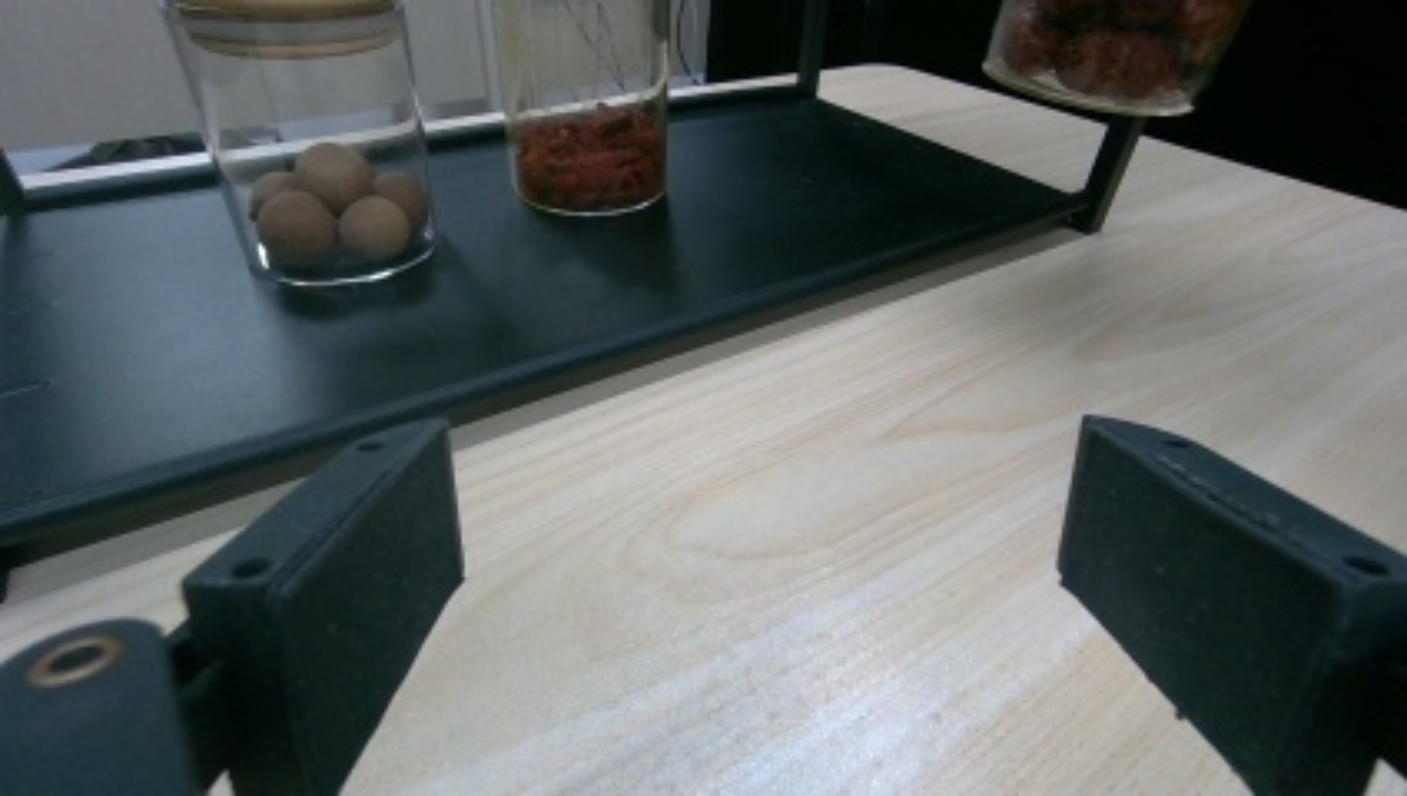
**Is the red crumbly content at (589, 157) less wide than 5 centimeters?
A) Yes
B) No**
A)

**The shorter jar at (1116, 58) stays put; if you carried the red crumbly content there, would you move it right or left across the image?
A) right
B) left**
A)

